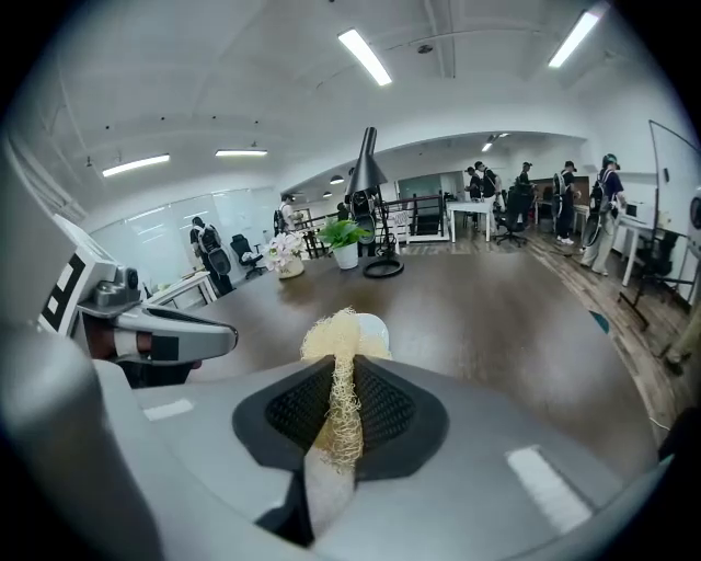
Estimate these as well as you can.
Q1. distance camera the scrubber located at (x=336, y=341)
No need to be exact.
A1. Around 4 in.

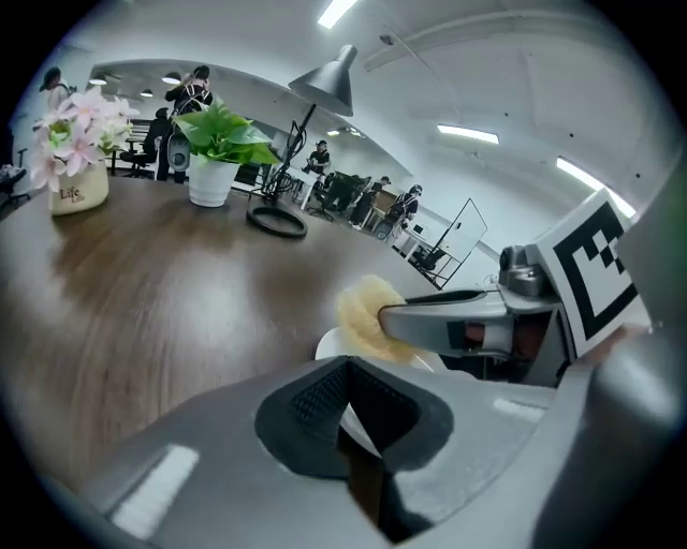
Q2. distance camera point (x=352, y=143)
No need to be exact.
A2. Around 134 in.

